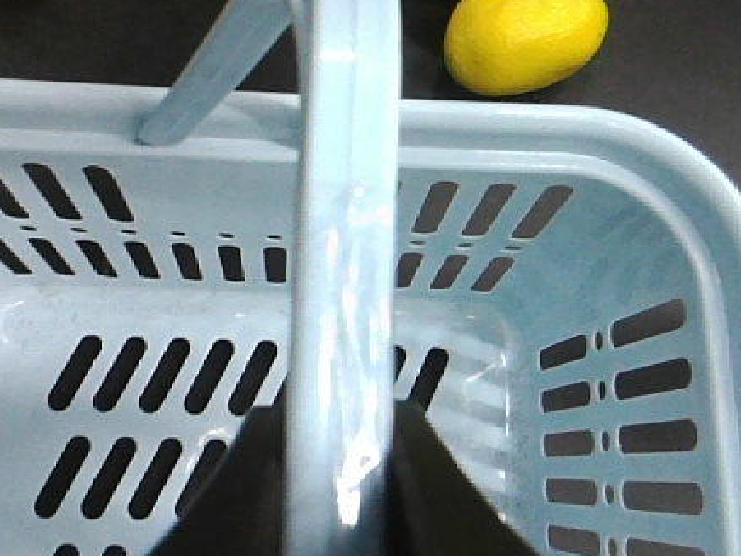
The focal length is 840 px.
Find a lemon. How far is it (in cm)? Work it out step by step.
Location: (527, 28)
Edges: (443, 51), (607, 10)
Size in the image = √((607 − 443)² + (51 − 10)²) = 169 px
True size ≈ 7.8 cm
Distance = focal length × true size / size in the image = 840 × 7.8 / 169 = 38.8 cm
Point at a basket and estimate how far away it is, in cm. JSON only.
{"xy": [55, 305], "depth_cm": 34.6}
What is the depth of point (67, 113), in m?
0.221
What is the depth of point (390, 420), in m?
0.107
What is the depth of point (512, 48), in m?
0.383
